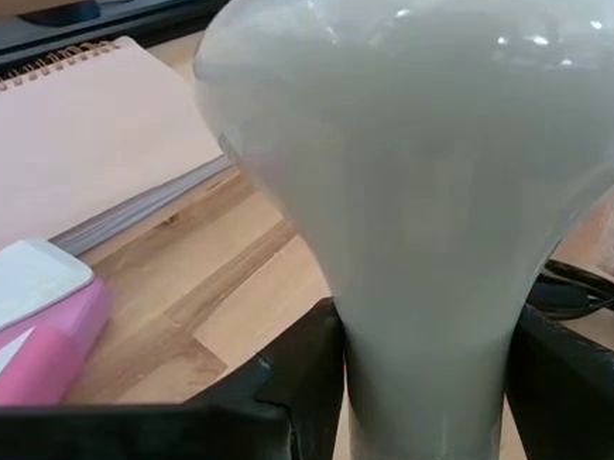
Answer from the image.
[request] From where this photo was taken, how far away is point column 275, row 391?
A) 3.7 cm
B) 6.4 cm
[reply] B) 6.4 cm
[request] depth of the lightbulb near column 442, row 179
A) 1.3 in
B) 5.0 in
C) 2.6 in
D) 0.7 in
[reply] C) 2.6 in
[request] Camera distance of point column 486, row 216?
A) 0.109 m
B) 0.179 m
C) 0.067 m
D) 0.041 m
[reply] C) 0.067 m
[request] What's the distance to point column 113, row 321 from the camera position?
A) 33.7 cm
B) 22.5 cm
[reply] B) 22.5 cm
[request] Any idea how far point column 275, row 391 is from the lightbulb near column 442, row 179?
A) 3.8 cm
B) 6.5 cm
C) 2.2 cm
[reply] A) 3.8 cm
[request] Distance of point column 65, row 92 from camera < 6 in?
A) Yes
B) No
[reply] B) No
